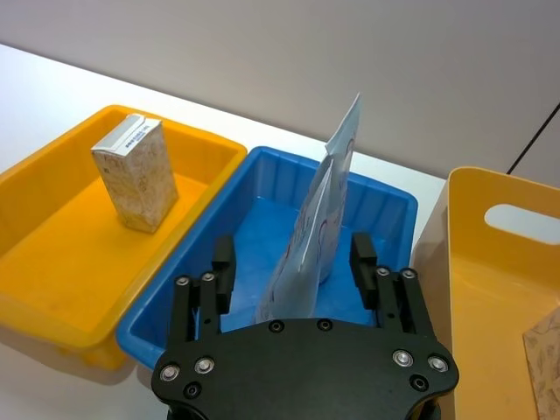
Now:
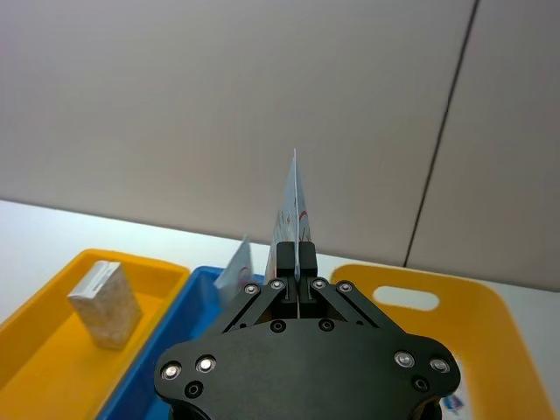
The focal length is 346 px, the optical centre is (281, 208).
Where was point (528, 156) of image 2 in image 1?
out of view
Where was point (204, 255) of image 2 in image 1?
[253, 144]
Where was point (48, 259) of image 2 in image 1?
[64, 119]
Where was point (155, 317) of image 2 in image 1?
[203, 196]
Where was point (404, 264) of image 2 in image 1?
hidden
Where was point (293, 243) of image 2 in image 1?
moved
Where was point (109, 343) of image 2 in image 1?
[140, 222]
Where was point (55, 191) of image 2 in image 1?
[74, 40]
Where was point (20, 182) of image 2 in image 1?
[30, 22]
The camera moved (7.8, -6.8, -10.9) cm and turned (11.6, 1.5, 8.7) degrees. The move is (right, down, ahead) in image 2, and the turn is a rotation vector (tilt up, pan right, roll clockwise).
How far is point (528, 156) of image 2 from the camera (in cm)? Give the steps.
In image 1: out of view, so can't triangulate
Estimated depth ≈ 46.8 cm
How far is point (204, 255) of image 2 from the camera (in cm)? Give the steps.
In image 1: (253, 144)
Lens distortion: small
Corrected for the turn = (253, 144) rotated by (-11.6, -1.5, -8.7) degrees = (240, 220)
Parallax in x = 240 − 204 = 36 px
Pixels from centre = 240 − 281 = -41 px
Depth = (focal length × move right − pixels from centre × move ahead) / parallax = (346 × 7.8 − (-41) × (-10.9)) / 36 = (2698.8 − 446.9) / 36 = 2251.9 / 36 = 62.6 cm
